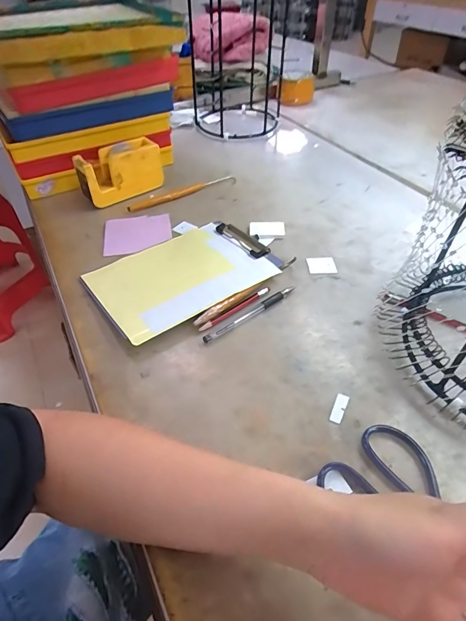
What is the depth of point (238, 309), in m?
0.434
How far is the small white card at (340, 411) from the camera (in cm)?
34.9
